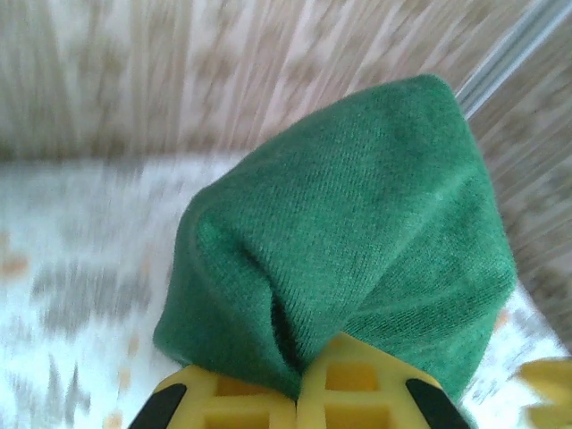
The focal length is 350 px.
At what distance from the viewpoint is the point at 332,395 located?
6.0 centimetres

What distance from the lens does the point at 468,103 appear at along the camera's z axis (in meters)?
0.748

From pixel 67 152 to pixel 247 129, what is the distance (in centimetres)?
27.4

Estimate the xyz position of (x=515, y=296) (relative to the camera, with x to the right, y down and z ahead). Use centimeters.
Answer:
(42.7, 15.3, 65.0)

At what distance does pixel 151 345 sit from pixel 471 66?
74.4 centimetres

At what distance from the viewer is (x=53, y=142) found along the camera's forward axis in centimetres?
47.7

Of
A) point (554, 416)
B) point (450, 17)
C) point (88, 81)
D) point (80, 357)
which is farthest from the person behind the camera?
point (450, 17)

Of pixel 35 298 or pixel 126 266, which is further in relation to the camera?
pixel 126 266

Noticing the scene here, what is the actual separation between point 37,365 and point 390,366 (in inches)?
16.47

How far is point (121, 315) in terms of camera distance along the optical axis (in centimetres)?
40.7

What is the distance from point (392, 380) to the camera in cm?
6.4

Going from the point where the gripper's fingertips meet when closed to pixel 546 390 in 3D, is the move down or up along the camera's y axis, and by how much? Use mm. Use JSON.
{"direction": "down", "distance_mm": 139}

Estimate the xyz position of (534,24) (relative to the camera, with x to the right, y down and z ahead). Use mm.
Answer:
(438, -340, 615)

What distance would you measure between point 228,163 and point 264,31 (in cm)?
21.8

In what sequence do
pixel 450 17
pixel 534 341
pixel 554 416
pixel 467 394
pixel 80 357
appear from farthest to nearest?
pixel 534 341
pixel 450 17
pixel 467 394
pixel 80 357
pixel 554 416

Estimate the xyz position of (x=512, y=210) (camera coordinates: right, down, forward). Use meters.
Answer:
(0.463, -0.010, 0.714)

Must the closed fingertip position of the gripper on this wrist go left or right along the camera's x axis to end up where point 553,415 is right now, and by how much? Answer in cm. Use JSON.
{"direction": "right", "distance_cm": 19.0}

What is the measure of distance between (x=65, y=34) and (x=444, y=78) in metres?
0.638

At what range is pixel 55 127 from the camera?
0.458m

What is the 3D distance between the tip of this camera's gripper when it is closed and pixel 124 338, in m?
0.372

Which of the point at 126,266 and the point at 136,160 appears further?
the point at 136,160

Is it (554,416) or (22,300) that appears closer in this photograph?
(554,416)

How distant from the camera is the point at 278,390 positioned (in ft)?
0.206

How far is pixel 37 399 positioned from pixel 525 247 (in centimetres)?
82.2

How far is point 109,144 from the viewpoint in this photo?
51.5cm

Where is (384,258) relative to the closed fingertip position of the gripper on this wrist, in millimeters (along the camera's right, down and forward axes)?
(18, -25, -21)

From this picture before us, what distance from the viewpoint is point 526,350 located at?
0.586 meters
